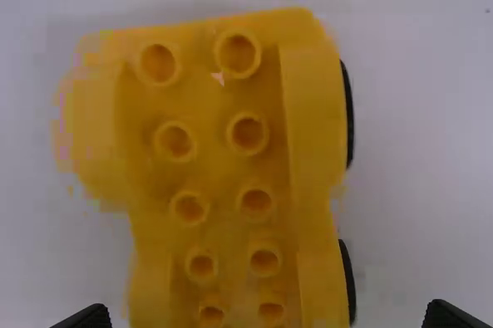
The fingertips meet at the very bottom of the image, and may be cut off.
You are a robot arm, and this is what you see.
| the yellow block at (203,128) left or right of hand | left |
